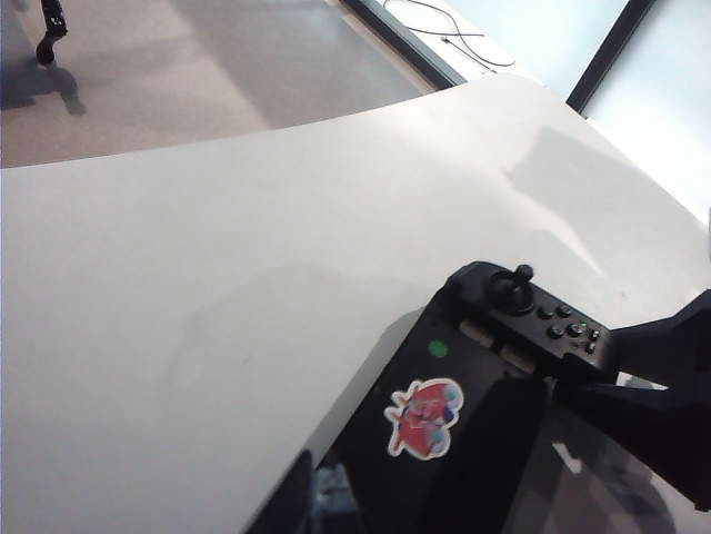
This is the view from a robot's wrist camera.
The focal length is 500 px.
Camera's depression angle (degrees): 49 degrees
